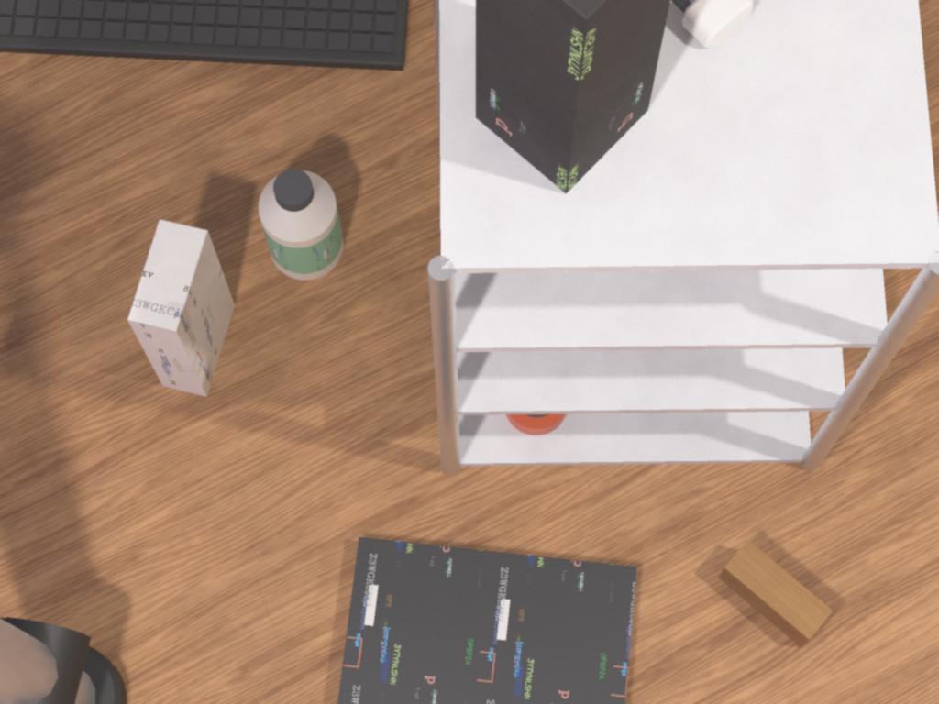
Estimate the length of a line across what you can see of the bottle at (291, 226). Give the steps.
Physical size: about 5.9 cm
Endpoints: (264, 233), (338, 215)
Size in the image = sqrt((338 - 264)^2 + (233 - 215)^2) = 76 px
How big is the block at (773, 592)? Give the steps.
Physical size: about 8.1 cm
Endpoints: (733, 558), (817, 629)
Size in the image = sqrt((817 - 733)^2 + (629 - 558)^2) = 110 px
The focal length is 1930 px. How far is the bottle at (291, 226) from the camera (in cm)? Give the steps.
Distance = focal length * physical size / size in the image = 1930 * 5.9 / 76 = 149.8 cm
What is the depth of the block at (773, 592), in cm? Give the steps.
Distance = focal length * physical size / size in the image = 1930 * 8.1 / 110 = 142.1 cm
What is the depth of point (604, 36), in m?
0.946
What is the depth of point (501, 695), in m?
1.452
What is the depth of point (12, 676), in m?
1.244
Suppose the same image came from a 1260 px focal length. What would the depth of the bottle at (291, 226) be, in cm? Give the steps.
Distance = focal length * physical size / size in the image = 1260 * 5.9 / 76 = 97.8 cm
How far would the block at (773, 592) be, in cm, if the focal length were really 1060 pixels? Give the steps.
Distance = focal length * physical size / size in the image = 1060 * 8.1 / 110 = 78.1 cm
